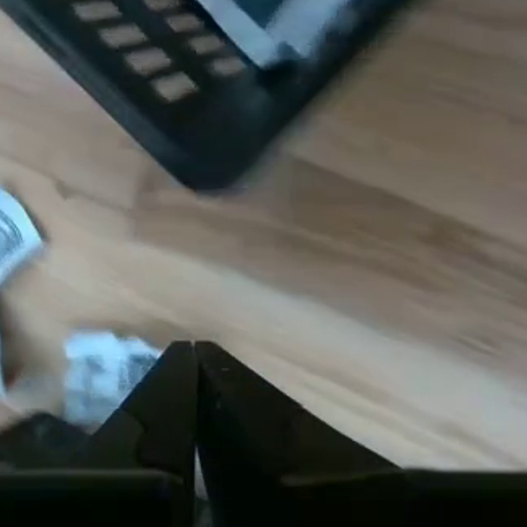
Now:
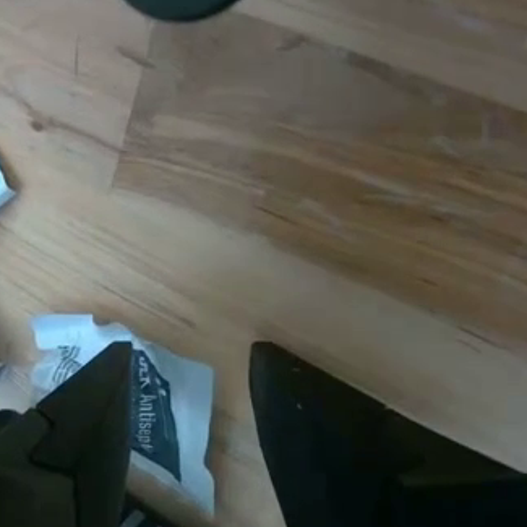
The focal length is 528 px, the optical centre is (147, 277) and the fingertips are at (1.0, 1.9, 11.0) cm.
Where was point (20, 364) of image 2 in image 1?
[49, 373]
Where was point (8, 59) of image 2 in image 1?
[40, 144]
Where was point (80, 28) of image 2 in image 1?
[99, 127]
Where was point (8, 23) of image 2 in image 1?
[42, 119]
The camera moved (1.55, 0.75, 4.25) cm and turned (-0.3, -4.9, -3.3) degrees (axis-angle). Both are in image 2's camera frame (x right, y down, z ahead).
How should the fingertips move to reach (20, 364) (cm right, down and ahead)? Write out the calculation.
Same point in image 1: (49, 373)
Lens distortion: small
Corrected for the turn = (49, 373) rotated by (0.3, 4.9, 3.3) degrees = (90, 365)
Parallax in x = 90 − 20 = 70 px
Pixels from centre = 90 − 147 = -57 px
Depth = (focal length × move right − pixels from centre × move ahead) ÷ parallax = (528 × 1.55 − (-57) × 4.25) ÷ 70 = (818.4 − (-242.25)) ÷ 70 = 1060.65 ÷ 70 = 15.2 cm
Right of the camera = (x − centre x) × depth ÷ focal length = (20 − 147) × 15.2 ÷ 528 = -3.7 cm
Down from the camera = (y − centre y) × depth ÷ focal length = (364 − 277) × 15.2 ÷ 528 = 2.5 cm
From the fingertips = (right, down, depth) − fingertips = (-3.7, 2.5, 15.2) − (1.0, 1.9, 11.0) = (-4.7, 0.6, 4.2) cm
If I closed now, would that point be between the fingertips? no
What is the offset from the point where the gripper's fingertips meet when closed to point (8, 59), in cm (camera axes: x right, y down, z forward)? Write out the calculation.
Same point in image 1: (40, 144)
Lens distortion: small
Corrected for the turn = (40, 144) rotated by (0.3, 4.9, 3.3) degrees = (94, 138)
Parallax in x = 94 − 8 = 86 px
Pixels from centre = 94 − 147 = -53 px
Depth = (focal length × move right − pixels from centre × move ahead) ÷ parallax = (528 × 1.55 − (-53) × 4.25) ÷ 86 = (818.4 − (-225.25)) ÷ 86 = 1043.65 ÷ 86 = 12.1 cm
Right of the camera = (x − centre x) × depth ÷ focal length = (8 − 147) × 12.1 ÷ 528 = -3.2 cm
Down from the camera = (y − centre y) × depth ÷ focal length = (59 − 277) × 12.1 ÷ 528 = -5.0 cm
From the fingertips = (right, down, depth) − fingertips = (-3.2, -5.0, 12.1) − (1.0, 1.9, 11.0) = (-4.2, -6.9, 1.1) cm
If I closed now, would that point be between the fingertips? no
